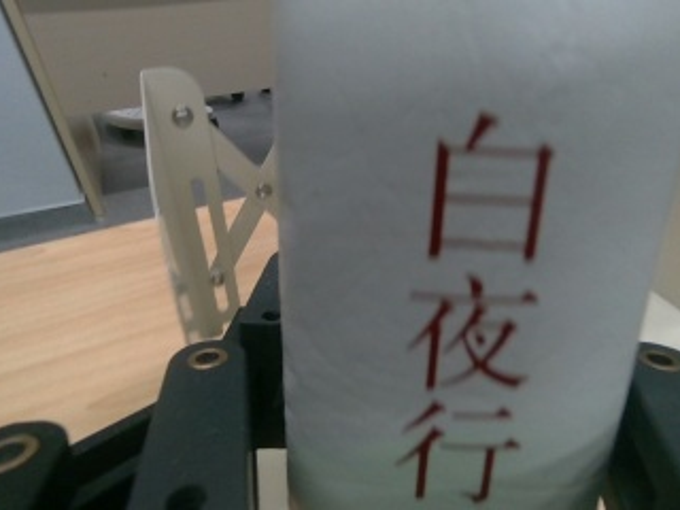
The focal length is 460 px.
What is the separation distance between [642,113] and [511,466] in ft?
0.150

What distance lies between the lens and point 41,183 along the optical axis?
129.3 centimetres

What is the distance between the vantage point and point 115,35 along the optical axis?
3.889ft

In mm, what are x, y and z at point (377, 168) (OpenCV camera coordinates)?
(4, -9, 48)

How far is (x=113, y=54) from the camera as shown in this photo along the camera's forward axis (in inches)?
47.69

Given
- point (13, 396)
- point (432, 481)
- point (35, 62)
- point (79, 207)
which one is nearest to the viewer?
point (432, 481)

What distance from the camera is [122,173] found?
1.621 m

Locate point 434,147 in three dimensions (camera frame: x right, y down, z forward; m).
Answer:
(0.010, -0.011, 0.047)

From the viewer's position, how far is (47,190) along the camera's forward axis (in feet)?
4.304

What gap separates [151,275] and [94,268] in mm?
46

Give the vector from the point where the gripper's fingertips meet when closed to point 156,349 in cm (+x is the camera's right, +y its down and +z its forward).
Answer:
(-13.0, 5.3, 18.3)

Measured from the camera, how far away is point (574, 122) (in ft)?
0.145

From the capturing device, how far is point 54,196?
1.330 meters

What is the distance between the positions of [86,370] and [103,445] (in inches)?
9.95

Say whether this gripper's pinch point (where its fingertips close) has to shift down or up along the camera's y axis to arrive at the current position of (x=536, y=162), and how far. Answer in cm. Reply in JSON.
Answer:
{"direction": "up", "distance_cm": 1.7}

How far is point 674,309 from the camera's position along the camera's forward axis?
31.8 cm

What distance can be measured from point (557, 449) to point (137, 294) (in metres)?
0.326

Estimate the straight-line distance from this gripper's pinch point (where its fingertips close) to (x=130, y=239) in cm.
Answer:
33.1

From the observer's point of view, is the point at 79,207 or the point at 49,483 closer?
the point at 49,483

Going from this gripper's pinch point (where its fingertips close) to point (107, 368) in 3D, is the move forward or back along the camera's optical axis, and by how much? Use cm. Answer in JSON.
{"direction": "forward", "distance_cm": 17.1}

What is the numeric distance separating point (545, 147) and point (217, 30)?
144.1 centimetres

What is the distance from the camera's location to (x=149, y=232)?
0.394 m

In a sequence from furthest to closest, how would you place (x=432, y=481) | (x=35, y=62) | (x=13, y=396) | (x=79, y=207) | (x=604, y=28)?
(x=79, y=207) > (x=35, y=62) > (x=13, y=396) > (x=432, y=481) > (x=604, y=28)

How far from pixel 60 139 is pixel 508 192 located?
146.5 cm

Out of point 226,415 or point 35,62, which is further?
point 35,62

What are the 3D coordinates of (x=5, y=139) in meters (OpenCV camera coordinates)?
(-0.845, -0.293, 1.187)
